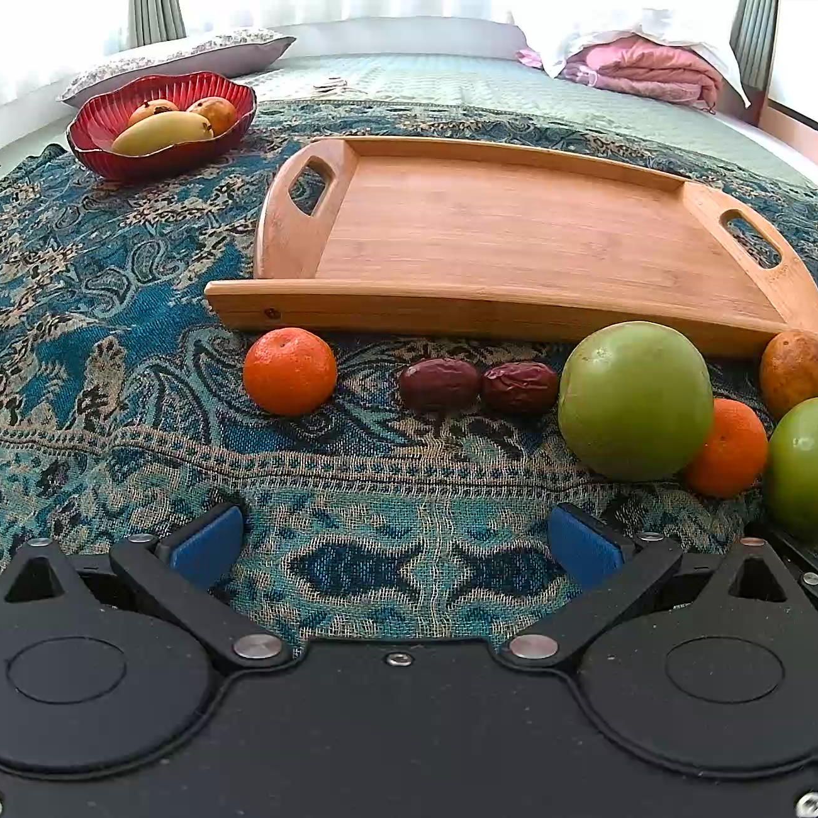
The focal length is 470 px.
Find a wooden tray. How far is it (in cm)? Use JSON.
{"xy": [426, 236], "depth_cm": 26.8}
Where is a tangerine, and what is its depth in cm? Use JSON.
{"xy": [291, 373], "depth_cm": 16.5}
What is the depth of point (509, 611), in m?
0.126
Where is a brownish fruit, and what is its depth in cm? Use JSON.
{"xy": [217, 109], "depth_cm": 42.4}
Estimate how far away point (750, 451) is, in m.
0.140
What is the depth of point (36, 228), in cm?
32.9
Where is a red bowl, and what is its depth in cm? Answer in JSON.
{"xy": [102, 117], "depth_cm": 39.0}
